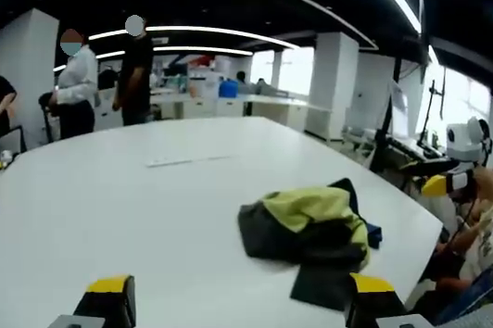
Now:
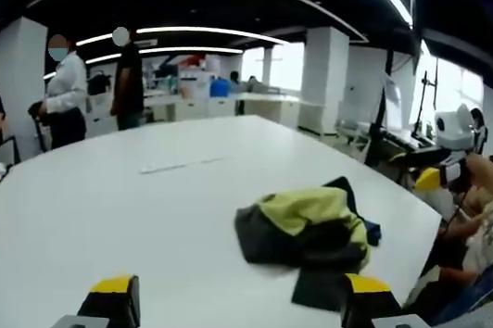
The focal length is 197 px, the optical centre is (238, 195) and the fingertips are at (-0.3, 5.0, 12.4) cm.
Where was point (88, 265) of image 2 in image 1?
[89, 258]
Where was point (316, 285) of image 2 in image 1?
[317, 283]
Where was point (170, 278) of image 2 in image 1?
[171, 272]
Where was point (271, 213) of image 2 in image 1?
[275, 210]
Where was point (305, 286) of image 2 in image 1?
[305, 283]
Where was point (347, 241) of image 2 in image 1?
[348, 240]
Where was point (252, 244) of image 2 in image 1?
[254, 239]
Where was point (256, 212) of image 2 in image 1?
[259, 208]
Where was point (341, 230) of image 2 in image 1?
[343, 229]
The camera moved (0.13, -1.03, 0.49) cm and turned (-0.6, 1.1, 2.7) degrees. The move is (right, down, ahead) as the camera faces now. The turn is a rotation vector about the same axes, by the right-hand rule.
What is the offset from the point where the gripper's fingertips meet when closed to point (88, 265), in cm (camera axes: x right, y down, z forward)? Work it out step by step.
In image 1: (89, 258)
Lens distortion: too large to triangulate
Estimated depth ≈ 22.8 cm
Right of the camera ≈ -23.6 cm
Down from the camera ≈ 11.0 cm
Offset = (right, down, depth) − fingertips = (-23.6, 11.0, 22.8) − (-0.3, 5.0, 12.4) = (-23.3, 6.0, 10.4) cm
Would the fingertips close on that exact spot? no
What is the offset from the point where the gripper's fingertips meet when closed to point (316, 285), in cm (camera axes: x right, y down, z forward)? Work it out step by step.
In image 1: (317, 283)
Lens distortion: too large to triangulate
Estimated depth ≈ 23.0 cm
Right of the camera ≈ 10.4 cm
Down from the camera ≈ 12.1 cm
Offset = (right, down, depth) − fingertips = (10.4, 12.1, 23.0) − (-0.3, 5.0, 12.4) = (10.7, 7.1, 10.6) cm
Would the fingertips close on that exact spot? no
